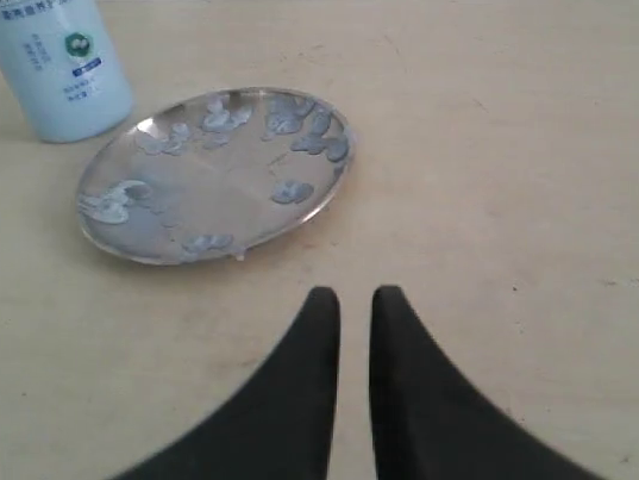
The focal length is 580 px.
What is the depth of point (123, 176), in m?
0.45
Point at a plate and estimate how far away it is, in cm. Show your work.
Position in the image: (215, 175)
Edge pixels: (78, 185), (348, 166)
Span in the image = sqrt((348 - 78)**2 + (185 - 166)**2) = 271 px
Physical span ~ 20.0 cm
Distance from the camera = focal length * physical span / span in the image = 580 * 20.0 / 271 = 42.8 cm
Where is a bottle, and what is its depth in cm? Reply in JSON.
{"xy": [57, 39], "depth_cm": 46.5}
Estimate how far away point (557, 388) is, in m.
0.28
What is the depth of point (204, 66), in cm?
60.6
